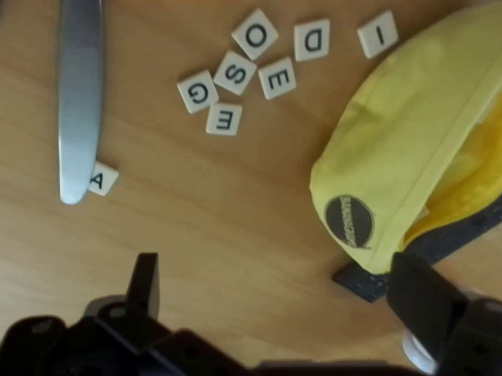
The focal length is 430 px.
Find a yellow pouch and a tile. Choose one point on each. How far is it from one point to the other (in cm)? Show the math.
Yellow pouch: at (418, 164), depth ~ 24.1 cm
Tile: at (236, 72), depth ~ 23.4 cm
Offset in the image plane ~ 11.4 cm
Depth offset = 24.1 - 23.4 = 0.7 cm
Distance = sqrt(offset in the image plane**2 + depth offset**2) = sqrt(11.4**2 + 0.7**2) = 11.4 cm
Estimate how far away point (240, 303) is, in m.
0.364
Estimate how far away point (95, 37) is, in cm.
20.8
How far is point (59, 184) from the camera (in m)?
0.259
